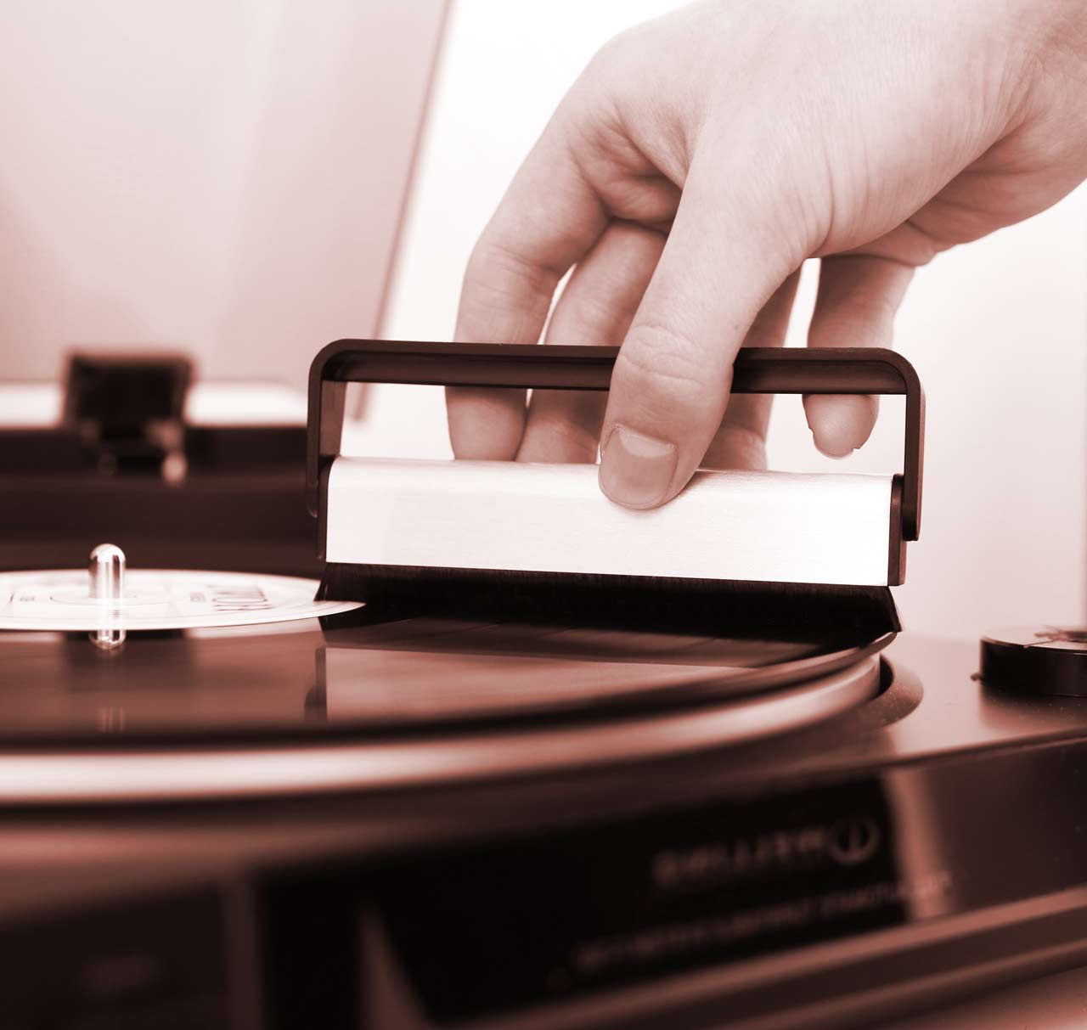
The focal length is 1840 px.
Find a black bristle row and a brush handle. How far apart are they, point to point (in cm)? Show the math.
Black bristle row: at (618, 602), depth ≈ 29.0 cm
Brush handle: at (598, 375), depth ≈ 30.1 cm
Gap across the image ≈ 3.7 cm
Depth gap = 30.1 - 29.0 = 1.1 cm
Straight-line distance = √(gap across the image² + depth gap²) = √(3.7² + 1.1²) = 3.9 cm
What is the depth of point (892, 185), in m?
0.321
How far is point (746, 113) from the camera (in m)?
0.311
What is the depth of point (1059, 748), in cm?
24.4
